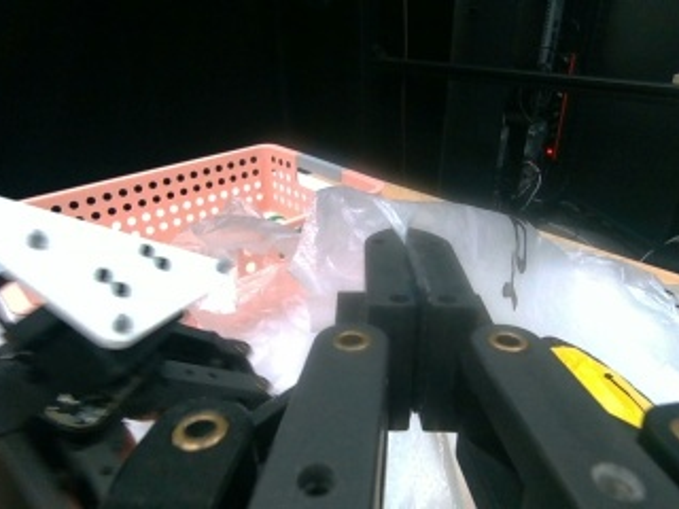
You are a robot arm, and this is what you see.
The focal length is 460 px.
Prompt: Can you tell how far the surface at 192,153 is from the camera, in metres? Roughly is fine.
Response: around 1.36 metres

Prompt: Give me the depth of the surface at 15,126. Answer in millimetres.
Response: around 1038 millimetres

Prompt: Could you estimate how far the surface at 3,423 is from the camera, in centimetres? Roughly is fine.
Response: around 15 centimetres

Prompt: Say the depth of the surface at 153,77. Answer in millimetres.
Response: around 1211 millimetres

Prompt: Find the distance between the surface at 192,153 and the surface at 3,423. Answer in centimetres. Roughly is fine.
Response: around 130 centimetres

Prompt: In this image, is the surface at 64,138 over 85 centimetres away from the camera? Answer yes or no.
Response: yes

